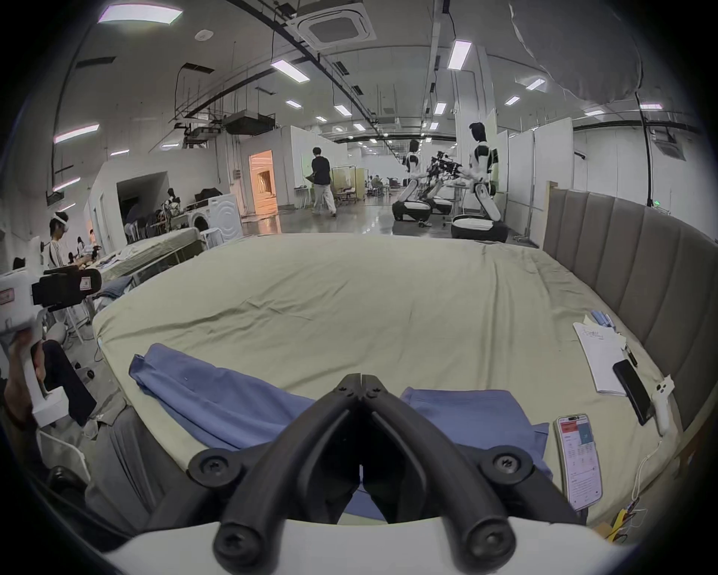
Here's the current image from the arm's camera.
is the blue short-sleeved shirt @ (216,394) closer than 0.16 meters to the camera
No.
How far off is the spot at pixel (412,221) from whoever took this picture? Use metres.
3.91 meters.
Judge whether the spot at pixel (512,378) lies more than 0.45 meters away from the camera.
No.
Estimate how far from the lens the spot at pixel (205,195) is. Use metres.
2.44 meters.
